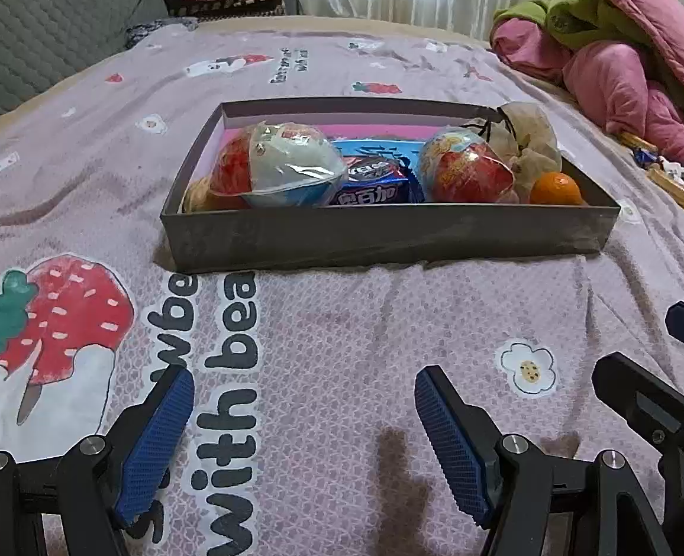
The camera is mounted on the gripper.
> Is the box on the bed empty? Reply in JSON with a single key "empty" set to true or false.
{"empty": false}
> For this image, is the spot at pixel <229, 203> less than 9 centimeters away from the camera? (yes/no)
No.
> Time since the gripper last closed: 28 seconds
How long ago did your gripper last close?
28 seconds
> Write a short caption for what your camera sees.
Gripper facing a box of items on a bed
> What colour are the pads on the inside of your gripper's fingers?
Blue
> Camera distance of the bedspread at pixel <314, 342>, in cm? A rough figure will do. Answer in a sentence.
It's roughly 16 centimeters from the lens.
